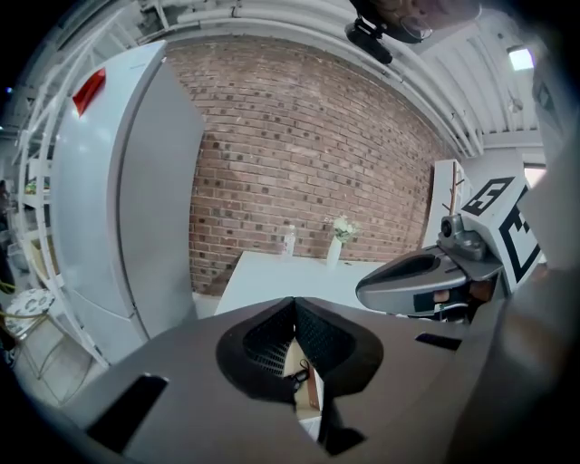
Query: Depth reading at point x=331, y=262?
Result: 32.0 inches.
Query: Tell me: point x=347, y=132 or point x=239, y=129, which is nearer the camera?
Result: Point x=239, y=129.
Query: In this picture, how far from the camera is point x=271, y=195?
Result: 31.9 inches.
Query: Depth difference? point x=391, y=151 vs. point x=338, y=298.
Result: 15.5 inches.
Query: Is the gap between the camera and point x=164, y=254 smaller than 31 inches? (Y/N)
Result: Y.
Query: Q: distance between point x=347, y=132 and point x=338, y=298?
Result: 41.5 inches.
